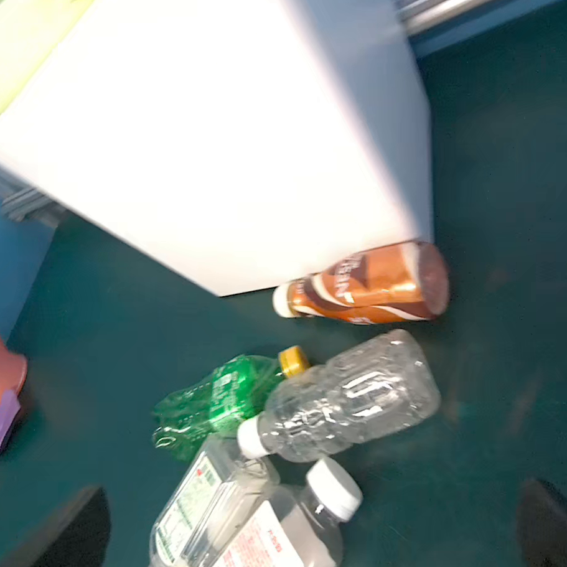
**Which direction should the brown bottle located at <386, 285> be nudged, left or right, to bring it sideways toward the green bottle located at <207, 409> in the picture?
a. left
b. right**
a

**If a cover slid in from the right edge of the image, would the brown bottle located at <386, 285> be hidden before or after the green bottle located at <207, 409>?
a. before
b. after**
a

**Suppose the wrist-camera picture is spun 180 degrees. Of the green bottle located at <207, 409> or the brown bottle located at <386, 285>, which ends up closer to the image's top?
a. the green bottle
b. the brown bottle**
a

